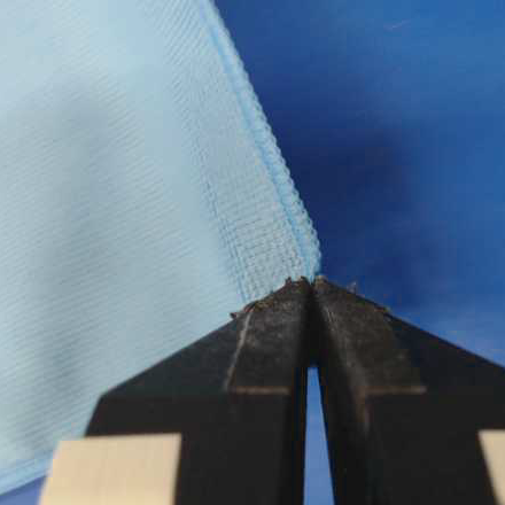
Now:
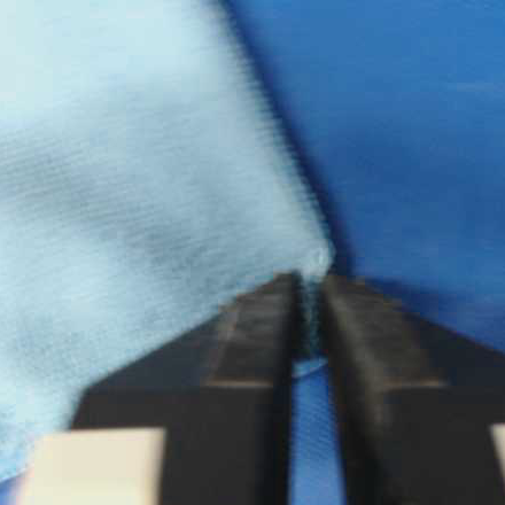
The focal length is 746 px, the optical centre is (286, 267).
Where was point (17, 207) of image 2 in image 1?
out of view
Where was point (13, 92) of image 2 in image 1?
out of view
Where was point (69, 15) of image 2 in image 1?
out of view
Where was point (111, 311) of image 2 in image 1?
out of view
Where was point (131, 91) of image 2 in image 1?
out of view
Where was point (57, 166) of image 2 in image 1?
out of view
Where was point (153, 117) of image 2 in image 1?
out of view
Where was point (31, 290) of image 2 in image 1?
out of view
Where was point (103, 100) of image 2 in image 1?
out of view
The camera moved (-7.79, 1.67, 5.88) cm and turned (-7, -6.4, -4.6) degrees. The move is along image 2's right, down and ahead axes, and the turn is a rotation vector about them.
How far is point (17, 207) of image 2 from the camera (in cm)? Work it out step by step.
Same point in image 1: out of view, so can't triangulate
Depth ≈ 16.9 cm
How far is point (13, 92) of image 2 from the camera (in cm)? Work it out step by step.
Same point in image 1: out of view, so can't triangulate
Depth ≈ 17.2 cm
